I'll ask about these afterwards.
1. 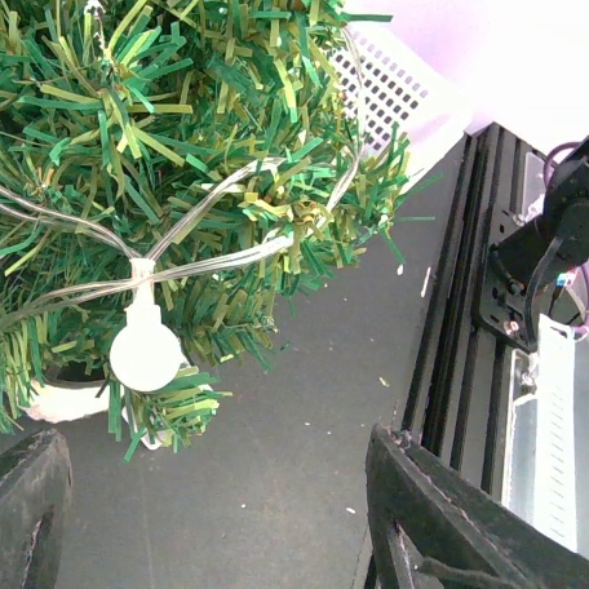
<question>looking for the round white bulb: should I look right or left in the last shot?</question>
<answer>left</answer>
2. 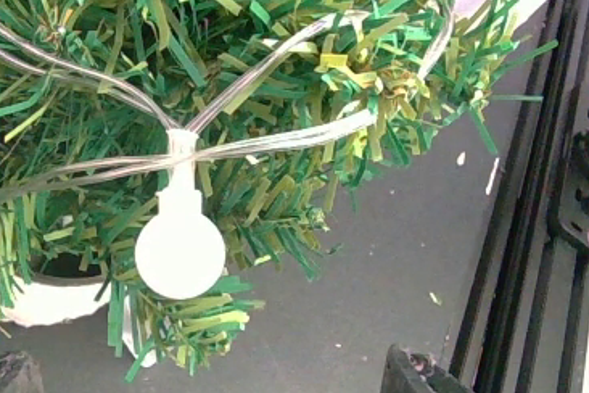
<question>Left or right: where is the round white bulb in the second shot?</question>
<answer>left</answer>
